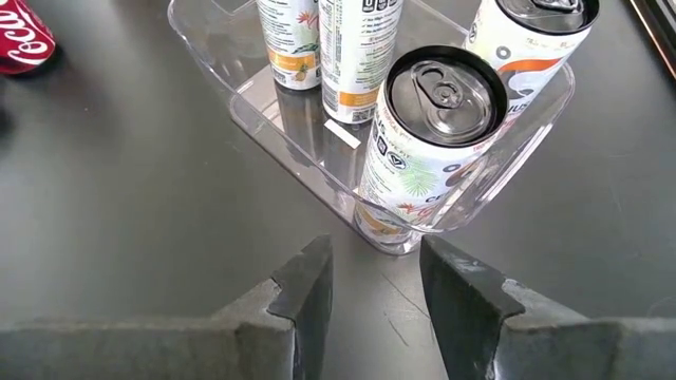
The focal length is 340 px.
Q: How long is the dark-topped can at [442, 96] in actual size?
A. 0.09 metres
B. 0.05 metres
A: A
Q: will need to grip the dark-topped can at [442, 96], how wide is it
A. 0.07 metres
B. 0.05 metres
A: B
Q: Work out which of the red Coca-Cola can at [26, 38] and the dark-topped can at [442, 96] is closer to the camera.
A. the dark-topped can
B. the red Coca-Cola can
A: A
